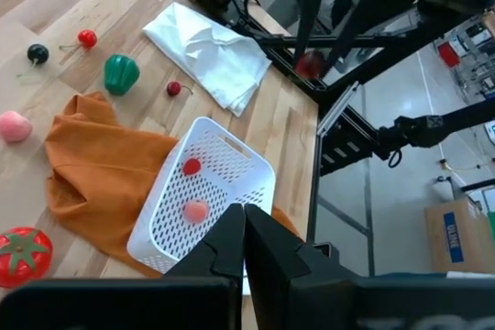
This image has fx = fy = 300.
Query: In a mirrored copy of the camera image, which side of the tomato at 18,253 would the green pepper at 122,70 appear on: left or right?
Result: left
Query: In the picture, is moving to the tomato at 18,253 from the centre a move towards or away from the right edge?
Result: away from
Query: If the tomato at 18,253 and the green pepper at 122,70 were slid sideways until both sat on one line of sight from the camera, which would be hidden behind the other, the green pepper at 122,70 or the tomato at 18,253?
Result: the green pepper
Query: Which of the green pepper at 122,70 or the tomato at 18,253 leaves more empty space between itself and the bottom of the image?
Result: the green pepper
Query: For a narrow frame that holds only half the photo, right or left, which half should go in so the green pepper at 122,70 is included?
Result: left
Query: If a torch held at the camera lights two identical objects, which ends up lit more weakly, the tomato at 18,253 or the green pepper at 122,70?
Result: the green pepper
